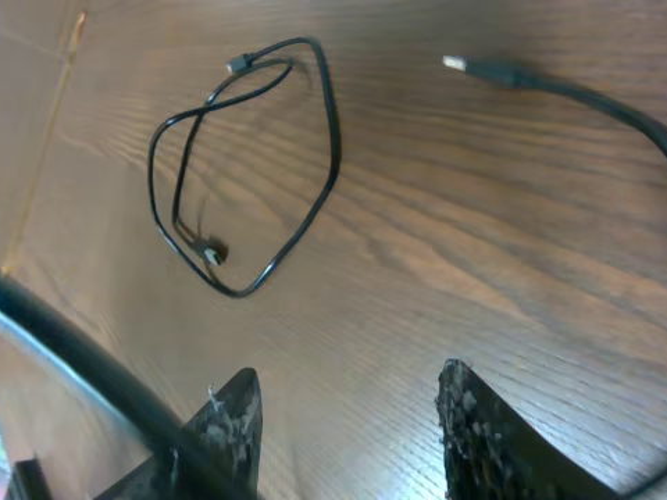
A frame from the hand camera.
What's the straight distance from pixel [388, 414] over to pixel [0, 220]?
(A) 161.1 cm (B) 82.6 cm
(B) 82.6 cm
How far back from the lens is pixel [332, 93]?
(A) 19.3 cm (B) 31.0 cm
(B) 31.0 cm
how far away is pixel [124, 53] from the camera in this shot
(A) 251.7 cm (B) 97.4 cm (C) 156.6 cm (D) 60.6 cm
(D) 60.6 cm
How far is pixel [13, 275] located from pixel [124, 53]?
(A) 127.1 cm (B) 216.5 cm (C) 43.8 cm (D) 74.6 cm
(C) 43.8 cm
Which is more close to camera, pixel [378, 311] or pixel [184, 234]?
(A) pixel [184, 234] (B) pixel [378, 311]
(B) pixel [378, 311]
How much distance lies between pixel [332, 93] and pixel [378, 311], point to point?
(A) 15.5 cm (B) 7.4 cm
(A) 15.5 cm
